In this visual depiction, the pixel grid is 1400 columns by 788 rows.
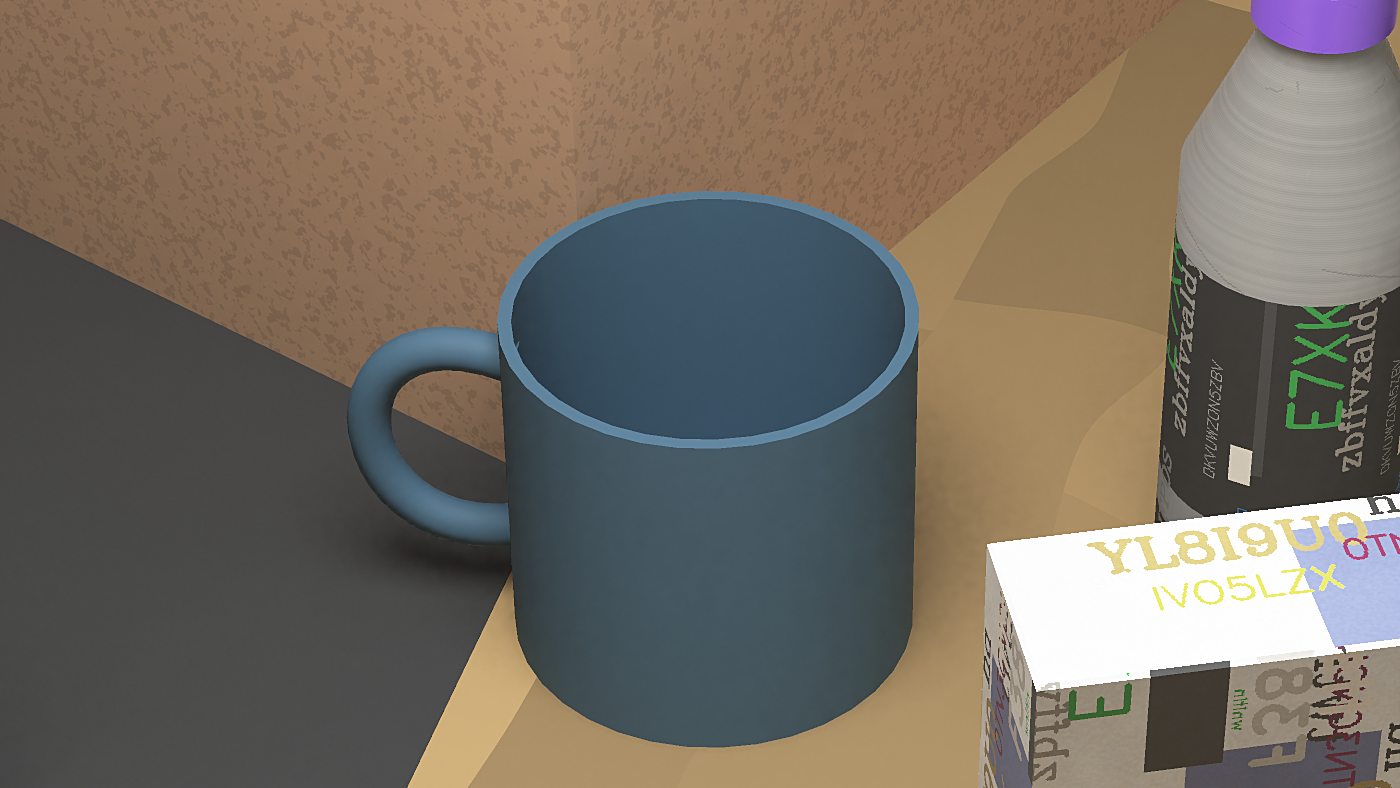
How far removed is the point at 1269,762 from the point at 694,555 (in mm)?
212

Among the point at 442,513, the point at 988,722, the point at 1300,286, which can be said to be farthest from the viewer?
the point at 442,513

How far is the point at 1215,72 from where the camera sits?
110.3 cm

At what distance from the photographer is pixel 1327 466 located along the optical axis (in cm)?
88.4

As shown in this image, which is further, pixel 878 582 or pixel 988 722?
pixel 878 582

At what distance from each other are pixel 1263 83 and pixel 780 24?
151 mm

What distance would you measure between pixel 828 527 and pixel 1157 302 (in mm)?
184

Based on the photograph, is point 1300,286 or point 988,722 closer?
point 988,722

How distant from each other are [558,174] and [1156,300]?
0.187 m

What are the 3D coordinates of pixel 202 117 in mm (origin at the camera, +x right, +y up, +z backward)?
(-120, 67, -982)

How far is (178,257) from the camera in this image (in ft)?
3.343

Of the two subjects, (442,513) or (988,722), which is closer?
(988,722)

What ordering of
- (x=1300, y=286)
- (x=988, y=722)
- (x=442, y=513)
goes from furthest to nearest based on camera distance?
(x=442, y=513) → (x=1300, y=286) → (x=988, y=722)

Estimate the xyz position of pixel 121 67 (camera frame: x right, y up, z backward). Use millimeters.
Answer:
(-141, 79, -992)

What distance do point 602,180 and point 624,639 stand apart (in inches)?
4.17

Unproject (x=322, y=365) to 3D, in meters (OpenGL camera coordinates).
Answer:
(-0.093, 0.007, -1.005)

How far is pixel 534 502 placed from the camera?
0.883m

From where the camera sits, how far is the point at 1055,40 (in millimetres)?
1075

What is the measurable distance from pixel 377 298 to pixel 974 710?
18.0 cm

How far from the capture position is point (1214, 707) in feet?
2.192

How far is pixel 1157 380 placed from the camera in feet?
3.279

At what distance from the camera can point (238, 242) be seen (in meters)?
1.000

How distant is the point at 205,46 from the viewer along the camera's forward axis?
96.6cm
